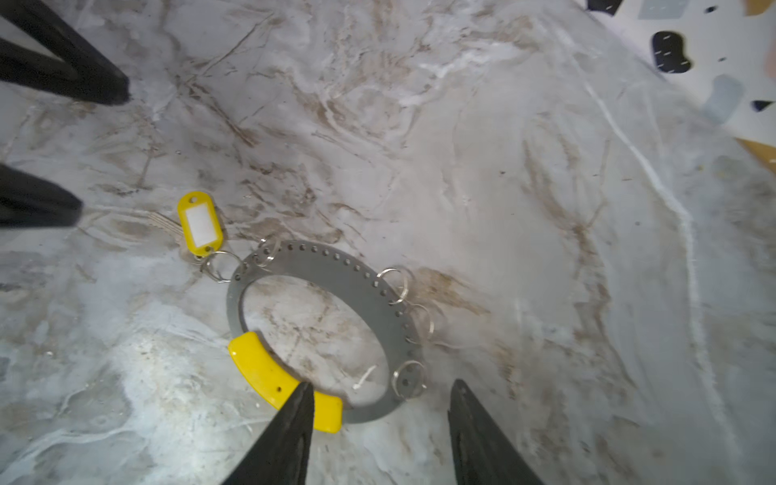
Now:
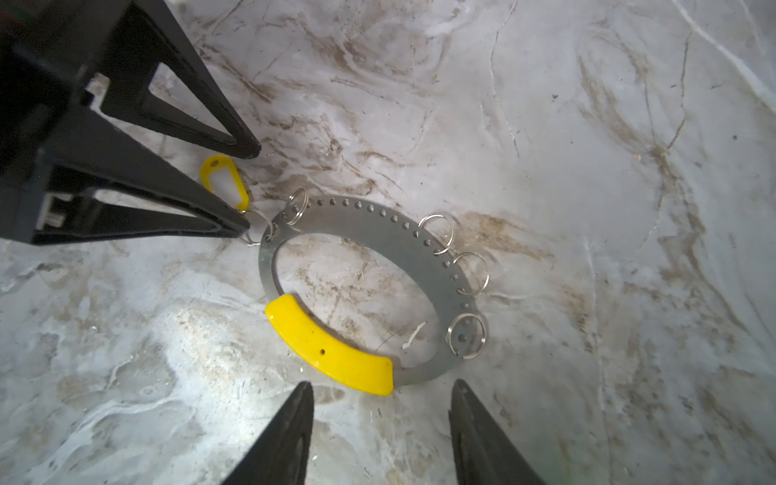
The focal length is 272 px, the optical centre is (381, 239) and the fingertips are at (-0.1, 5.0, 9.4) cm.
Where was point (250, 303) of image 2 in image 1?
[214, 338]
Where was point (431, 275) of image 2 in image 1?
[385, 323]
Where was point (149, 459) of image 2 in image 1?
out of view
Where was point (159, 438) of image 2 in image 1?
[107, 469]
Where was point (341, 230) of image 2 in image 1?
[308, 274]
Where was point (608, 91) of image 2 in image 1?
[545, 173]
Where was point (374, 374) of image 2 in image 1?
[325, 411]
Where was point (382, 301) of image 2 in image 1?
[339, 343]
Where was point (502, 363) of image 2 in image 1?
[439, 406]
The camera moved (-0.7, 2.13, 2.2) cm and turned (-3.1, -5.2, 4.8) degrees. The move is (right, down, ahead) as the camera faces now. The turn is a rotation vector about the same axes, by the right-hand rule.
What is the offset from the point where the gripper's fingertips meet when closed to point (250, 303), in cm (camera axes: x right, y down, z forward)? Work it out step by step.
In image 1: (214, 338)
Lens distortion: small, but non-square pixels can throw off triangulation
Depth ≈ 16.2 cm
Right of the camera ≈ -7.8 cm
Down from the camera ≈ 3.6 cm
From the fingertips = (right, down, depth) − fingertips = (-7.8, 3.6, 16.2) − (-0.1, 5.0, 9.4) = (-7.7, -1.4, 6.8) cm
Between the fingers? no
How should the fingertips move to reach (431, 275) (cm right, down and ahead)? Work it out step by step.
In image 1: (385, 323)
Lens distortion: small, but non-square pixels can throw off triangulation
Depth ≈ 16.3 cm
Right of the camera ≈ 3.0 cm
Down from the camera ≈ 2.0 cm
From the fingertips = (right, down, depth) − fingertips = (3.0, 2.0, 16.3) − (-0.1, 5.0, 9.4) = (3.1, -3.0, 6.9) cm
Between the fingers? no
